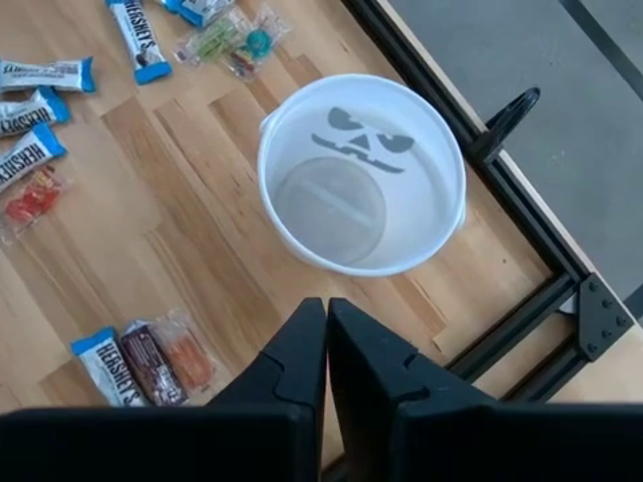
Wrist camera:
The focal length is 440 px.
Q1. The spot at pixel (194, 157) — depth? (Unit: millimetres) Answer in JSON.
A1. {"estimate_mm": 401}

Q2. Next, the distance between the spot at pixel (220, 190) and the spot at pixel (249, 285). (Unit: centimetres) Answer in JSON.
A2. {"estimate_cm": 9.3}

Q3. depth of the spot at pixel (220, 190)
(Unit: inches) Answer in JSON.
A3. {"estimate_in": 15.8}

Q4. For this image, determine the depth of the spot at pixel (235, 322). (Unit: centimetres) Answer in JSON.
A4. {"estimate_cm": 38.1}

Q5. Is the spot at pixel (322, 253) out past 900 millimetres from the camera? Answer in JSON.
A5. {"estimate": false}

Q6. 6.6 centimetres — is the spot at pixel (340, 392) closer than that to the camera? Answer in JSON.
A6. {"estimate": false}

